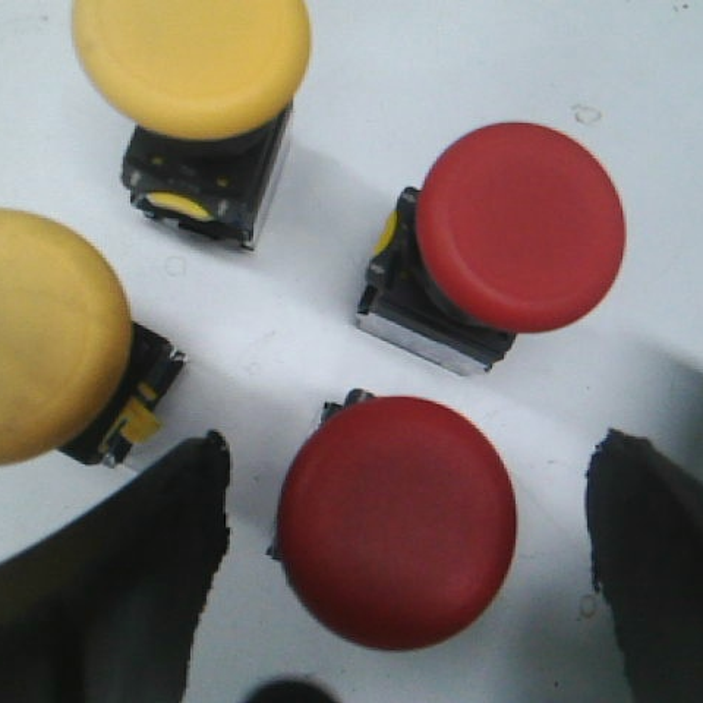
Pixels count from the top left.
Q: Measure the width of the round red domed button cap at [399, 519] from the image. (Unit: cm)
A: 3.8 cm
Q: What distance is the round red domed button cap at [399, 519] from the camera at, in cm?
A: 11.3 cm
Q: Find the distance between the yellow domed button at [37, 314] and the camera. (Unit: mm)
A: 107 mm
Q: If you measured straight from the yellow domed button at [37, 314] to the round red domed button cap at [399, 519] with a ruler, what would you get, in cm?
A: 6.2 cm
